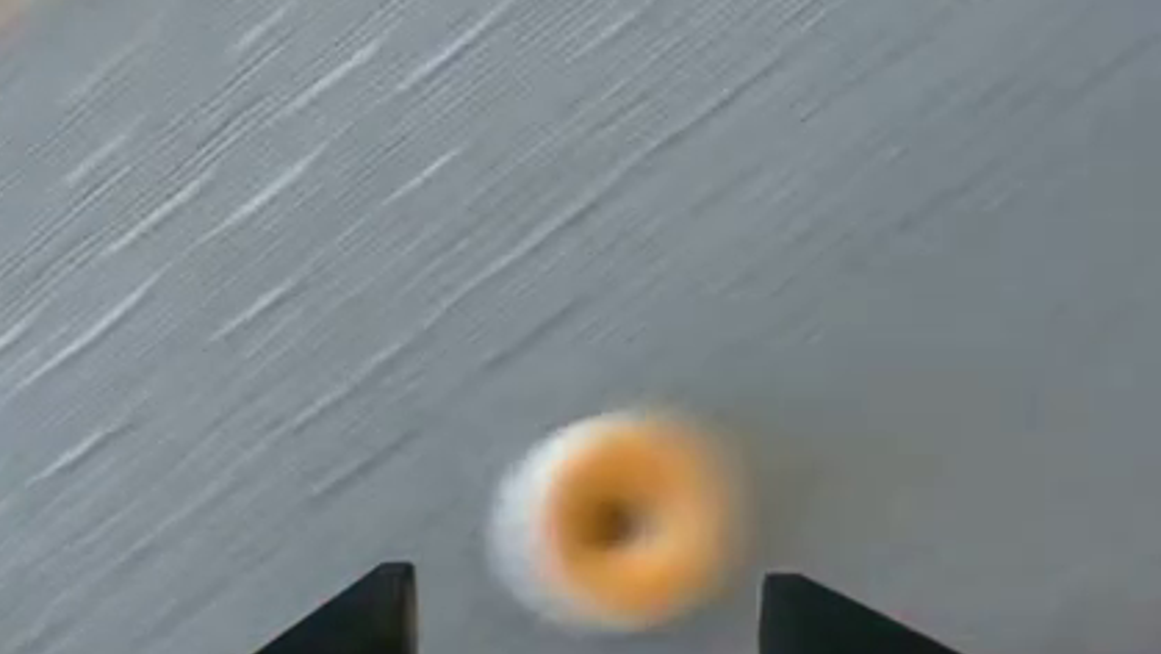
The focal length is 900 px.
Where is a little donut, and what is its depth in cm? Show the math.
Pixel: (613, 508)
Endpoints: (494, 522), (732, 522)
Span in pixels = 732 - 494 = 238 px
Real span ≈ 6.5 cm
Distance from the camera = focal length * real span / span in pixels = 900 * 6.5 / 238 = 24.6 cm
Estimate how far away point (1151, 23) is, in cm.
24.7
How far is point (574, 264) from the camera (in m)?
0.248
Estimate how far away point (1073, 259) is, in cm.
24.6
